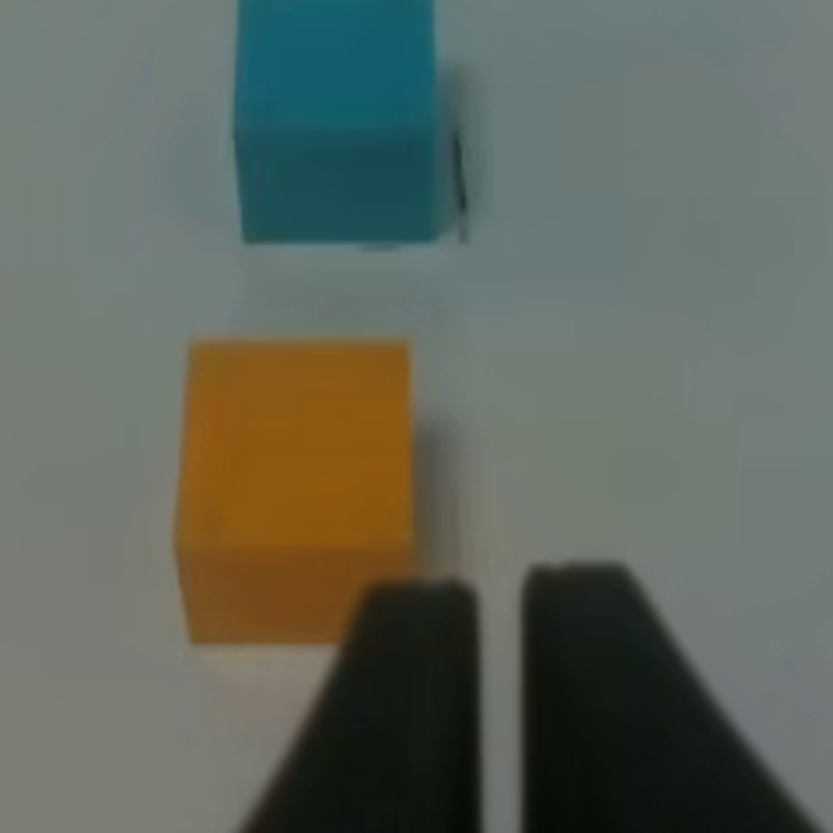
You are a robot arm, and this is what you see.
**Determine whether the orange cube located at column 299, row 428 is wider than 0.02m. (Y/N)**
Y.

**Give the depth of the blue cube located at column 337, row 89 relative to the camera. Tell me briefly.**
Roughly 0.419m.

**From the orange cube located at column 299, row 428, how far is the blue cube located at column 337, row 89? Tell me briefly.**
Estimated: 0.077m.

